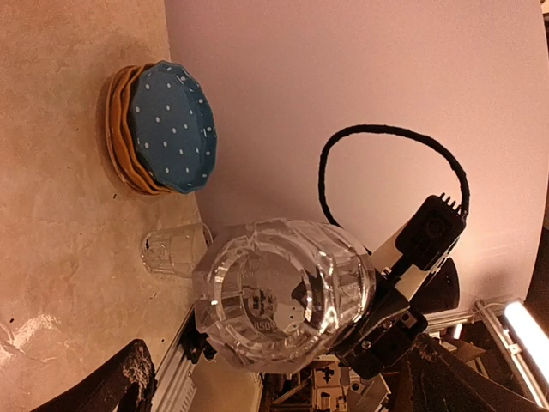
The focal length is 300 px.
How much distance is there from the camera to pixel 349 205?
0.68 metres

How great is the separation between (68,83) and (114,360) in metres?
0.33

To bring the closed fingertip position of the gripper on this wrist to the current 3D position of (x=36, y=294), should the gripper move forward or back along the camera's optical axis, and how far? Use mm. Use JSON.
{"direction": "forward", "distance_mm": 122}

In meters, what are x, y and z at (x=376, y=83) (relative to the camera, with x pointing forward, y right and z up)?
(0.585, 0.214, 0.261)

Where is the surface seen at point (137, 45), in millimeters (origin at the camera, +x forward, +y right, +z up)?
(419, -229, 268)

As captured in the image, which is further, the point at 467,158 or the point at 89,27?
the point at 467,158

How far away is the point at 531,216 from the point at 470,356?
42.7cm

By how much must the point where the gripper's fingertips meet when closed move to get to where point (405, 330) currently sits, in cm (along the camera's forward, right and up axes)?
(10.3, 9.4, -4.1)

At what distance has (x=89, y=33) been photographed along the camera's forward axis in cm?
29.9

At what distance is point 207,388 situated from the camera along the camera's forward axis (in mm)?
545

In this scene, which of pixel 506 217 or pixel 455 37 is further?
pixel 506 217

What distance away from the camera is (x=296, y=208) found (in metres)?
0.70

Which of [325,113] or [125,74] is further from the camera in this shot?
[325,113]

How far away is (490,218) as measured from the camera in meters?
0.66

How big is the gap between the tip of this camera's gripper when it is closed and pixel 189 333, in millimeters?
483

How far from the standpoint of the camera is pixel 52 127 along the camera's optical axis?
0.835 feet

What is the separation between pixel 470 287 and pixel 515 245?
18.6 cm

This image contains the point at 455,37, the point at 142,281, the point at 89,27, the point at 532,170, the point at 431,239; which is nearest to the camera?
the point at 431,239

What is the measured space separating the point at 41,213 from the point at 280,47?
0.54 m

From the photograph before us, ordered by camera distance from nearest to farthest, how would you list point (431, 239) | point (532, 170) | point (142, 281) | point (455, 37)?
point (431, 239), point (142, 281), point (455, 37), point (532, 170)

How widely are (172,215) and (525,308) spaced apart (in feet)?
2.87

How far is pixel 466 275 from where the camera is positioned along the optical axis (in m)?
0.72

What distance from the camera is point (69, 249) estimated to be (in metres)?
0.27

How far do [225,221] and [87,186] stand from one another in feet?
1.41

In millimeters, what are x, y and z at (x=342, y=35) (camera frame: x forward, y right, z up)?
(558, 141, 359)

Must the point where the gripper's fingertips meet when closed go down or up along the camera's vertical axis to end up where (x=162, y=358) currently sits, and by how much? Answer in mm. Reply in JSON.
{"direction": "down", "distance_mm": 191}

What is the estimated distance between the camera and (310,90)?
0.60 meters
